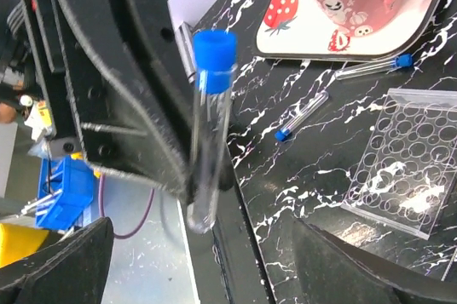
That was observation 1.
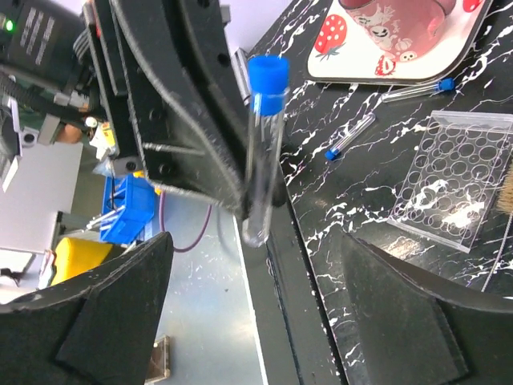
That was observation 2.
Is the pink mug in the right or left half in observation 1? right
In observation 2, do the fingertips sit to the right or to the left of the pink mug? left
